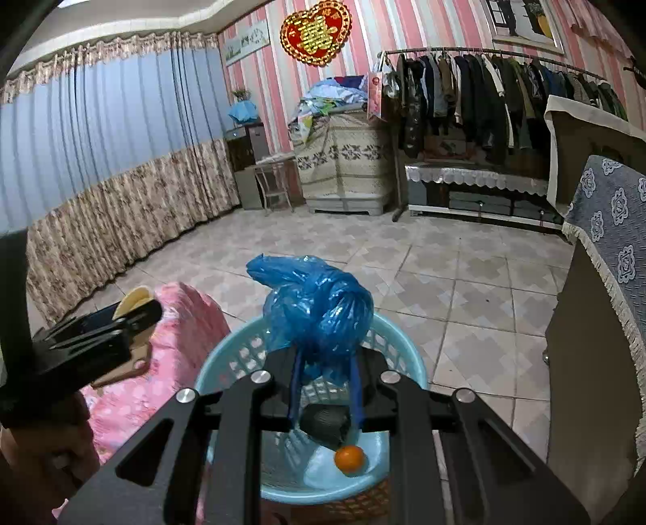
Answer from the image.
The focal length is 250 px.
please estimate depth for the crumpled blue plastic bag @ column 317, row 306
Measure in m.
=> ~0.10 m
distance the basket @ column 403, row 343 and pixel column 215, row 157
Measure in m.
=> ~3.09 m
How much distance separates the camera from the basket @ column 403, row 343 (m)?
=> ~0.25 m
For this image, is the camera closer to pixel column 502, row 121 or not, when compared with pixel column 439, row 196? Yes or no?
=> yes
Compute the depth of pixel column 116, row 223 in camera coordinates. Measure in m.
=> ~1.80 m
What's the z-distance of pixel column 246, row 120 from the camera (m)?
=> ~2.41 m
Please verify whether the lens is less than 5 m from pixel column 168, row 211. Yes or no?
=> yes
